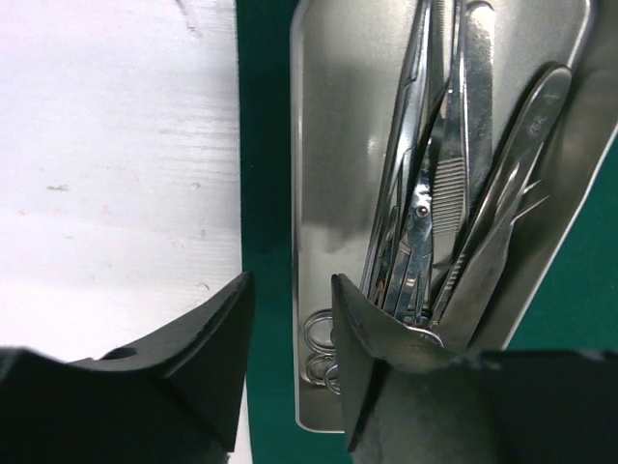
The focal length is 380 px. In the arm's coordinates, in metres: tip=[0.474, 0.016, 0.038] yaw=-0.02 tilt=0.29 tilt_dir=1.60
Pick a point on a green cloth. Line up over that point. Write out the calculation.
Green cloth: pixel (572, 314)
Going straight down, the gripper lands at: (296, 253)
Gap right in the picture ~ 0.134 m
Gap up in the picture ~ -0.035 m
Picture right, in the arm's axes = (cos(yaw), sin(yaw)) = (cos(-0.02), sin(-0.02)) = (1.000, -0.020)
Picture up, in the arm's axes = (-sin(yaw), cos(yaw)) = (0.020, 1.000)
Move = gap right * picture right + gap up * picture up = 0.134 * (1.000, -0.020) + (-0.035) * (0.020, 1.000) = (0.133, -0.038) m
New position = tip + move = (0.474, 0.016) + (0.133, -0.038) = (0.607, -0.022) m
Length of the move = sqrt(0.133**2 + (-0.038)**2) = 0.138 m
Lined up before moving (within 0.02 m)? 0.138 >= 0.02, so no
